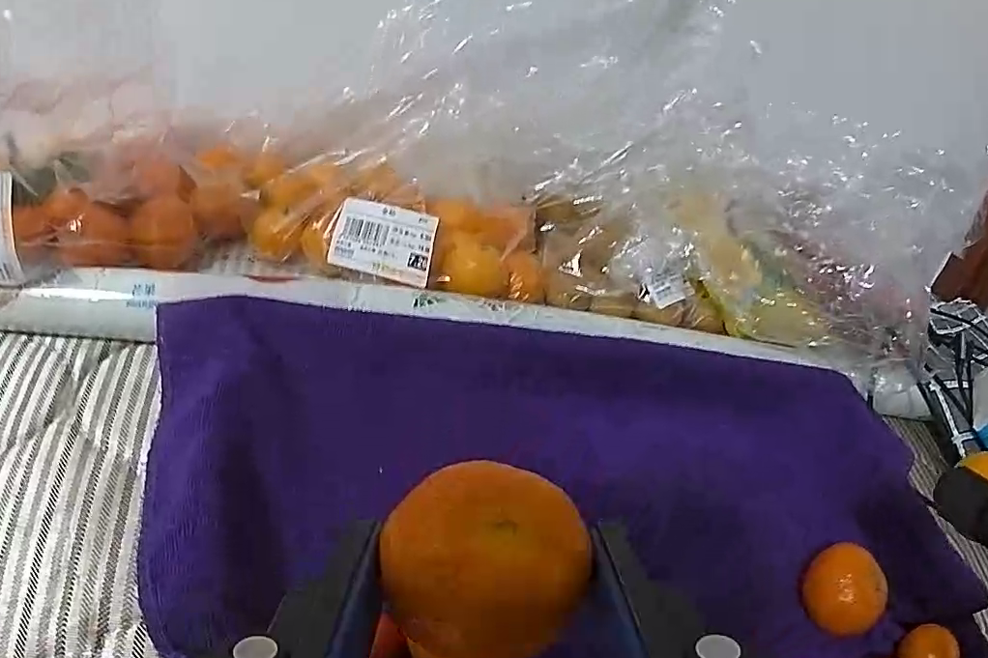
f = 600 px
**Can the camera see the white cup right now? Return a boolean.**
false

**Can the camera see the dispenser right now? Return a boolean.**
false

